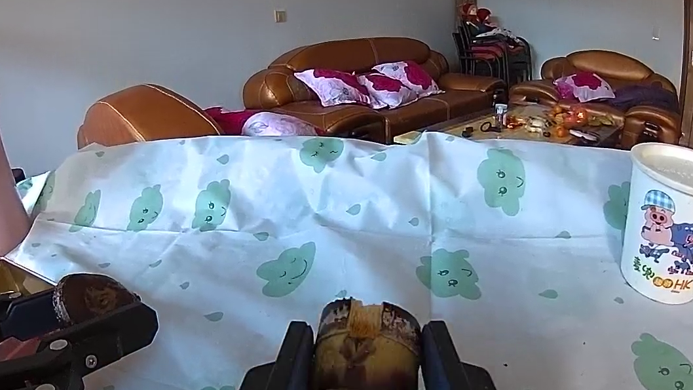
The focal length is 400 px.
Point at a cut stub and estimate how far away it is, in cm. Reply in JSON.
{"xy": [367, 347], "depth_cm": 10.6}
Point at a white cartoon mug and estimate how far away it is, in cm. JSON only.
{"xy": [684, 199], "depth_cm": 19.4}
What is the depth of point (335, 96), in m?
2.403
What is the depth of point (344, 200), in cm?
36.8
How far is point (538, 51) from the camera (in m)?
3.721
